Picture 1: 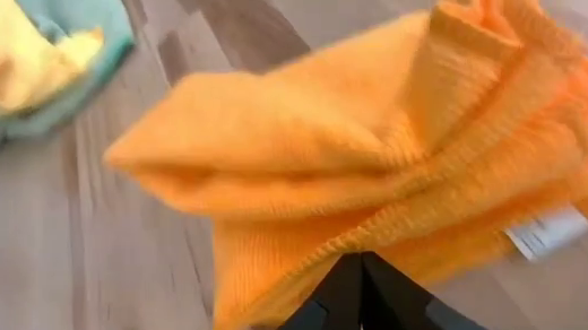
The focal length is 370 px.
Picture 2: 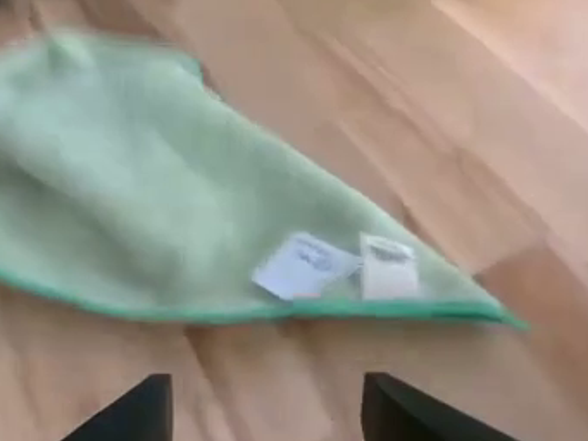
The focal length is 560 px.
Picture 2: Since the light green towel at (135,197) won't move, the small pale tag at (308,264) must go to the left in the image to meet it.
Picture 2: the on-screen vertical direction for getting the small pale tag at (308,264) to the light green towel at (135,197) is up
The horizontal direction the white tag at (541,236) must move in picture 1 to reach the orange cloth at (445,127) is left.
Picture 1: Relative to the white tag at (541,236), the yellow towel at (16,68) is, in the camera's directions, 29.0 cm left, 10.8 cm up and 14.7 cm forward.
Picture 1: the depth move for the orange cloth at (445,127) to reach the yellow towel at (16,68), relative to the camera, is farther
